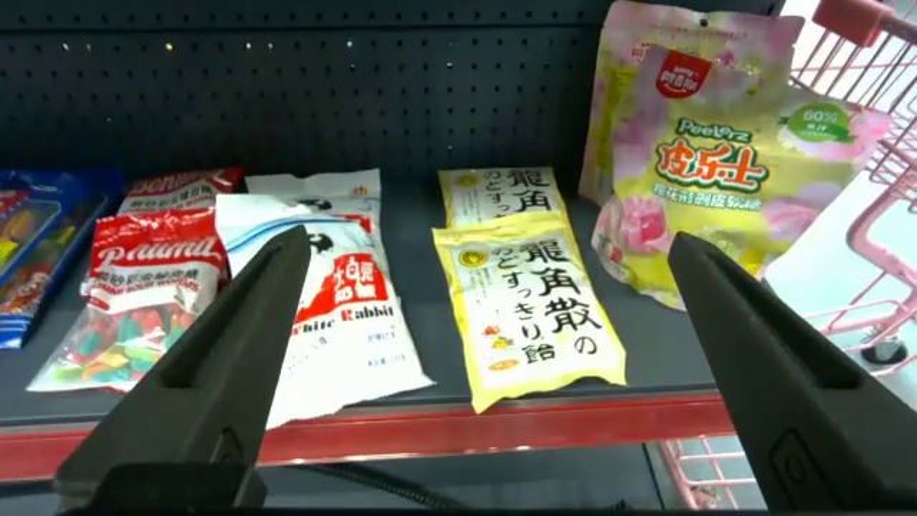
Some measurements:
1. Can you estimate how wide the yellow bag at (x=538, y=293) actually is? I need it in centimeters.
about 11.0 centimeters
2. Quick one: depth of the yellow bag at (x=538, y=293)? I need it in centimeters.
about 37.2 centimeters
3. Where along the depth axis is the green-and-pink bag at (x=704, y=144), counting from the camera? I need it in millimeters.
about 326 millimeters
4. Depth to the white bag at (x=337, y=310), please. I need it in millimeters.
about 331 millimeters
